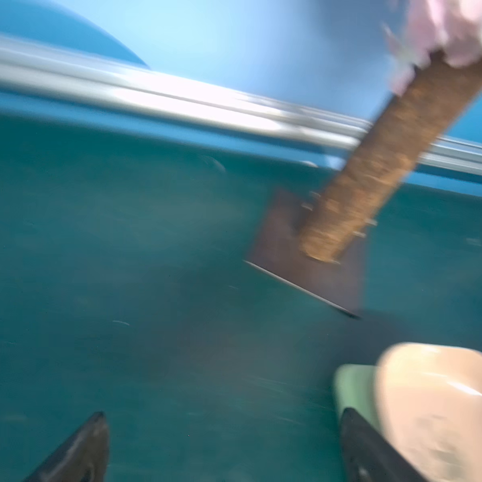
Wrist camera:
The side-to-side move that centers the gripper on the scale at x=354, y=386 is 0.120 m to the right.
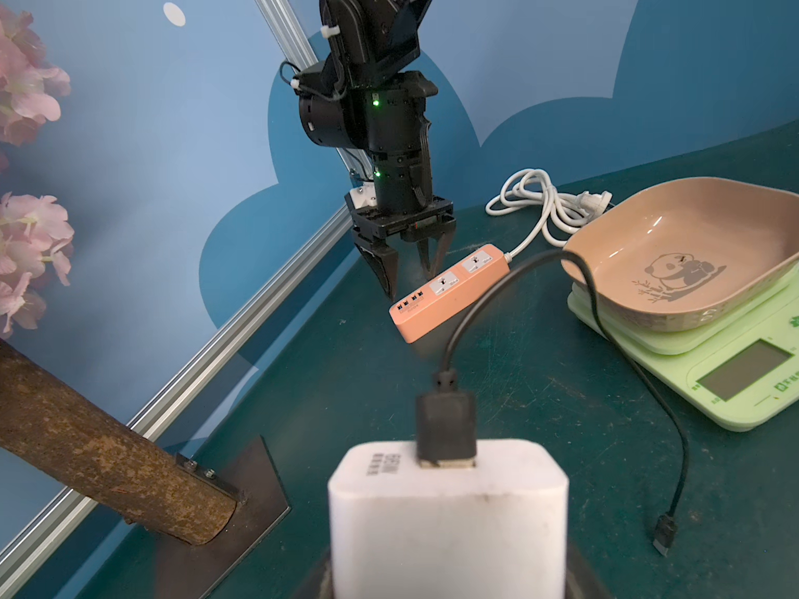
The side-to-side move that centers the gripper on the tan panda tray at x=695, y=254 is 0.201 m to the right.
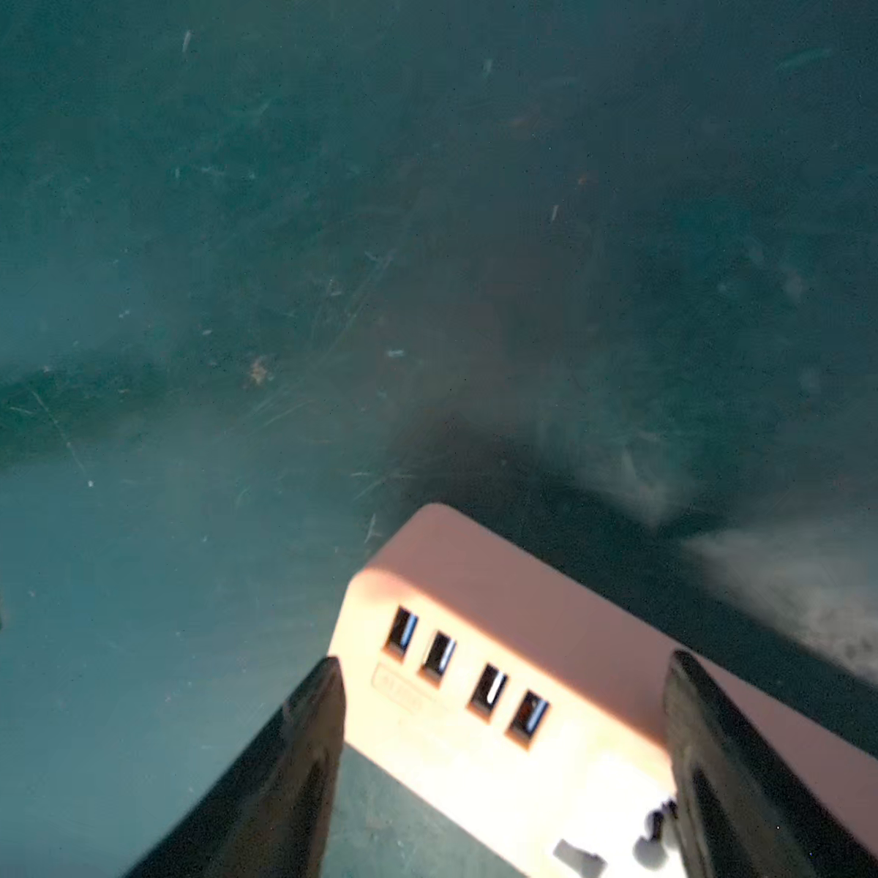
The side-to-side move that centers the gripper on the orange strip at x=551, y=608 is 0.012 m to the right.
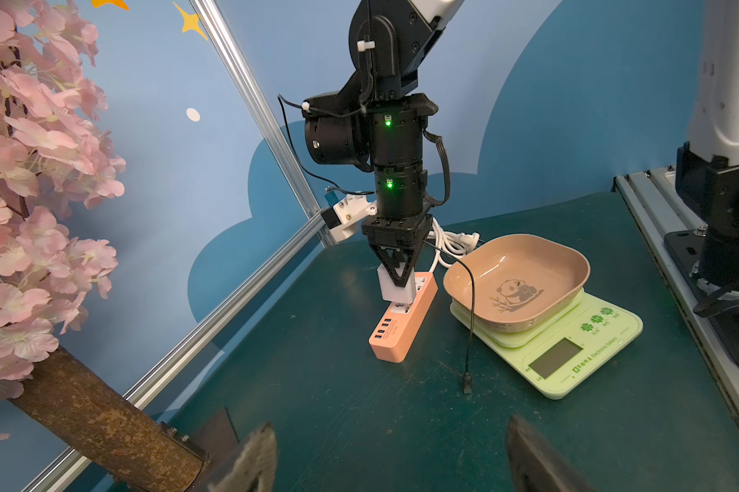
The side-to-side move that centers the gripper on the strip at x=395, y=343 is 0.008 m to the right.
